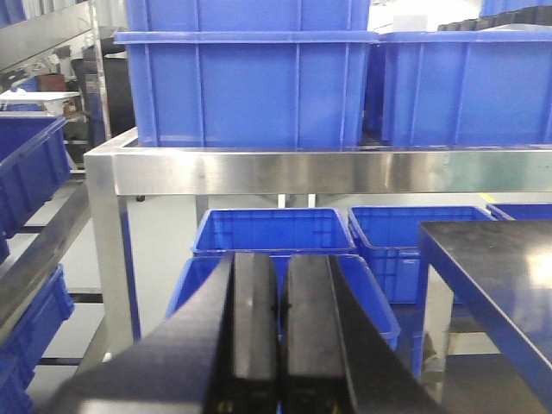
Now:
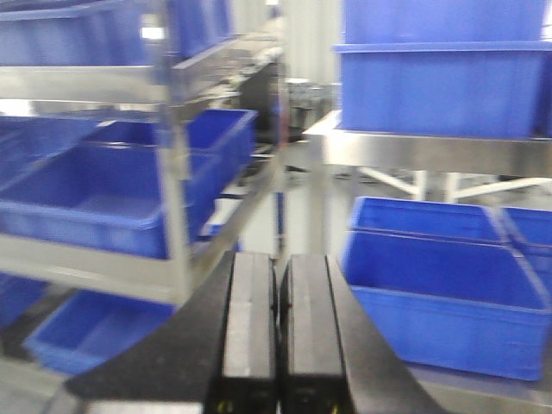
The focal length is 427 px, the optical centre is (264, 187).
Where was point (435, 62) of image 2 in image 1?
[249, 57]
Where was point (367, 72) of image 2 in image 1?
[167, 69]
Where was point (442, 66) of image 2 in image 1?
[259, 62]
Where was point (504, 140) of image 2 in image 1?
[335, 152]
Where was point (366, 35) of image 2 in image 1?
[159, 19]
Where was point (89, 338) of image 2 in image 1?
out of view
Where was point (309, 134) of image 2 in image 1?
[89, 155]
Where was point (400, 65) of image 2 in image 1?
[208, 59]
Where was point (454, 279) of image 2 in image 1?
hidden
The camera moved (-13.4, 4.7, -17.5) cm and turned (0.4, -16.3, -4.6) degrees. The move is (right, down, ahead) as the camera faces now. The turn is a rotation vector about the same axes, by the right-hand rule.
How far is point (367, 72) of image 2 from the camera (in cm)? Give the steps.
Match in image 1: (167, 69)
Lens distortion: small
With the camera's turn undone = (167, 69) rotated by (-0.4, 16.3, 4.6) degrees = (299, 72)
Shift in x = 299 - 367 = -68 px
Pixels from centre = 299 - 264 = 35 px
Depth = (focal length * move right - pixels from centre * move ahead) / shift = (427 * (-13.4) - 35 * (-17.5)) / (-68) = (-5721.8 - (-612.5)) / (-68) = -5109.3 / (-68) = 75.1 cm
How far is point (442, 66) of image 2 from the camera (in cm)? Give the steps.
Match in image 1: (259, 62)
Lens distortion: small
With the camera's turn undone = (259, 62) rotated by (-0.4, 16.3, 4.6) degrees = (394, 65)
Shift in x = 394 - 442 = -48 px
Pixels from centre = 394 - 264 = 130 px
Depth = (focal length * move right - pixels from centre * move ahead) / shift = (427 * (-13.4) - 130 * (-17.5)) / (-48) = (-5721.8 - (-2275)) / (-48) = -3446.8 / (-48) = 71.8 cm
